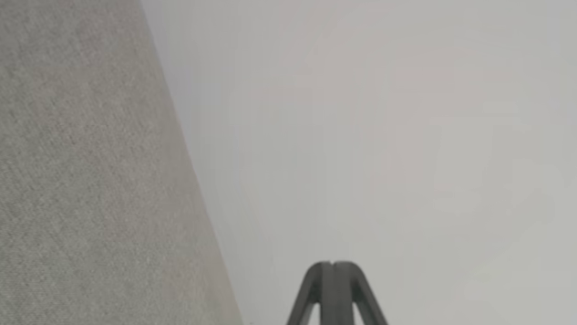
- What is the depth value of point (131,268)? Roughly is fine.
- 11 in.
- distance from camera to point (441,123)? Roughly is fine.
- 22 in.
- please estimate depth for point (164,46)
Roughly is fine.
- 22 in.
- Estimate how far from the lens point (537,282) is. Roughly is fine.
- 25 in.
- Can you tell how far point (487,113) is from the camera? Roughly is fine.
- 21 in.
